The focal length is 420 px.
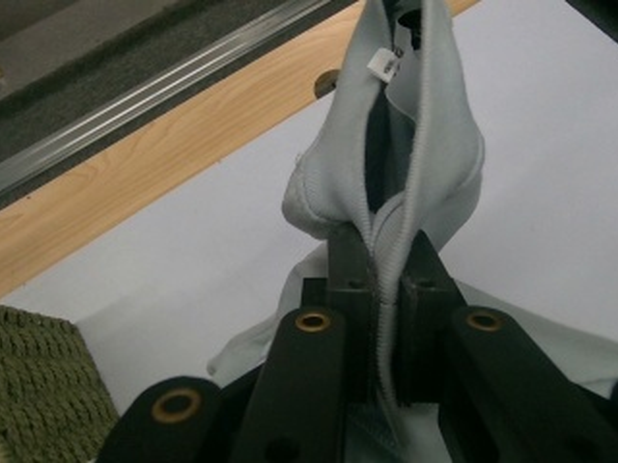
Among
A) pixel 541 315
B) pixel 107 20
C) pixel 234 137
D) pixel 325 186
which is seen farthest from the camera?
pixel 107 20

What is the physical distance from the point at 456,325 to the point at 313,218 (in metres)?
0.068

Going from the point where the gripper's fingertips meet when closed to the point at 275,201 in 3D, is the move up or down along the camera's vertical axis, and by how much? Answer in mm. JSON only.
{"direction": "up", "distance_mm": 34}

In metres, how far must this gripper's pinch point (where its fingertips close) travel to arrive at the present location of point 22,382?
0.254

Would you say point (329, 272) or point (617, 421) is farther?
point (329, 272)

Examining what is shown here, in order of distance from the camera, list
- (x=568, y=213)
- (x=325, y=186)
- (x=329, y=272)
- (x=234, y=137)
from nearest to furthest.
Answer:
(x=329, y=272), (x=325, y=186), (x=568, y=213), (x=234, y=137)

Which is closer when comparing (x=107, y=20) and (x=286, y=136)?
(x=286, y=136)

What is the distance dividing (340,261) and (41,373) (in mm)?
274

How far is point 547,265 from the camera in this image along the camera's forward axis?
13.26 inches

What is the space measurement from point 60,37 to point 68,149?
0.392m

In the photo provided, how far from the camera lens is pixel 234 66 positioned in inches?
46.95

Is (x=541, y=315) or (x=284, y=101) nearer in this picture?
(x=541, y=315)

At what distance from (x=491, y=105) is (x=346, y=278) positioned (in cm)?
37.5

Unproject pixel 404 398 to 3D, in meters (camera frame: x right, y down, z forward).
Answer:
(0.019, 0.033, 0.082)

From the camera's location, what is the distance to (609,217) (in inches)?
13.59

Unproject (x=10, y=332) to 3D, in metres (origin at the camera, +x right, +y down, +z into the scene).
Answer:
(-0.190, 0.065, 0.275)

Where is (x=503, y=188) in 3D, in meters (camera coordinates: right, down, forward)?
(0.172, -0.039, 0.363)

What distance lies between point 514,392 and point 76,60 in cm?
146.8

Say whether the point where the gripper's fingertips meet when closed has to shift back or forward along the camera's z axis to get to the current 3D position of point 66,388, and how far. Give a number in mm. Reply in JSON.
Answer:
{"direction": "forward", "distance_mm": 179}

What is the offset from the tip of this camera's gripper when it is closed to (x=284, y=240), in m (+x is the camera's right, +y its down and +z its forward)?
(-0.035, 0.000, 0.252)

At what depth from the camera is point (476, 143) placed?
10.6 centimetres

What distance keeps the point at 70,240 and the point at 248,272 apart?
0.181 m

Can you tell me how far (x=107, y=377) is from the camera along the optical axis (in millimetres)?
339

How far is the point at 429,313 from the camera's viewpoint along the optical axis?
0.077 meters

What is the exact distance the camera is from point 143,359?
34.1 centimetres

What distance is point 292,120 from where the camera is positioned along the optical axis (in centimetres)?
40.5

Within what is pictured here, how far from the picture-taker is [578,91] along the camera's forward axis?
15.35 inches
